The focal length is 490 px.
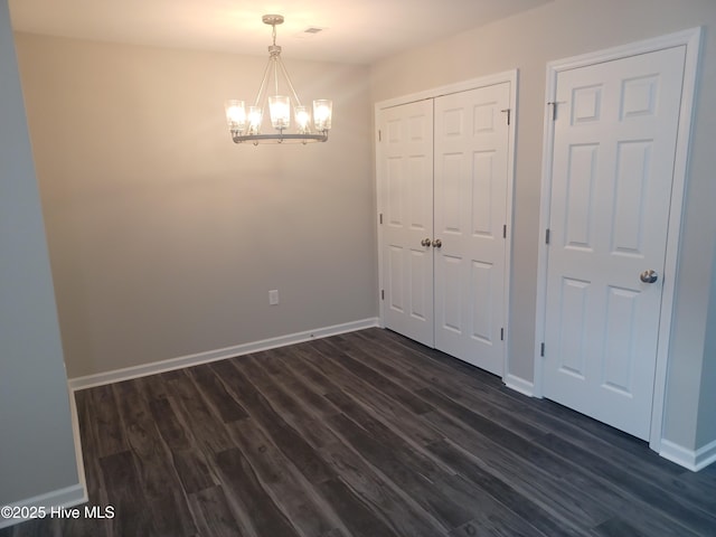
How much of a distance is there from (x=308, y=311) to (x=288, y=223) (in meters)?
0.84

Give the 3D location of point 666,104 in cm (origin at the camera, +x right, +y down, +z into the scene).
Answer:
(150, -80, 236)

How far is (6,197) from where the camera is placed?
206cm

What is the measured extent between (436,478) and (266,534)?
0.87 metres

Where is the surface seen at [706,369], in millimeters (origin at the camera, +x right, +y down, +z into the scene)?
(1719, 499, 2396)

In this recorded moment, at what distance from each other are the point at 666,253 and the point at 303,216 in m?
2.79

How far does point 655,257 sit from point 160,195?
329 cm

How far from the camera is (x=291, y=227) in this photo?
4.27 meters

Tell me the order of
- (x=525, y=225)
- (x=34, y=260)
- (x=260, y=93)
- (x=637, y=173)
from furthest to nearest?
(x=260, y=93) → (x=525, y=225) → (x=637, y=173) → (x=34, y=260)

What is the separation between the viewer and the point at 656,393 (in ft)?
8.46

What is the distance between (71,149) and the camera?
3348 millimetres

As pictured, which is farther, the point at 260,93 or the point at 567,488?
the point at 260,93

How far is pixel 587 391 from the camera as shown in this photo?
2.95 metres

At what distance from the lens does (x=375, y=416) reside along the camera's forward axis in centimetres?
309

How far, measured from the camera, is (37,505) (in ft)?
7.40

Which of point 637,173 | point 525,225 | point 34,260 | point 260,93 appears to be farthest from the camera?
point 260,93

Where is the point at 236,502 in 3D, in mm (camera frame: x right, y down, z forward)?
(-577, 1114, 2309)

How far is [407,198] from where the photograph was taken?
419 centimetres

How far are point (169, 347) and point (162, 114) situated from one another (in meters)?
1.80

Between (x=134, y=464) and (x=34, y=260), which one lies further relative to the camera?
(x=134, y=464)

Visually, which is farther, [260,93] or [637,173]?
[260,93]

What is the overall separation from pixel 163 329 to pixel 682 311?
11.4 feet

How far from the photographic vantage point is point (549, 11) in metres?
2.84
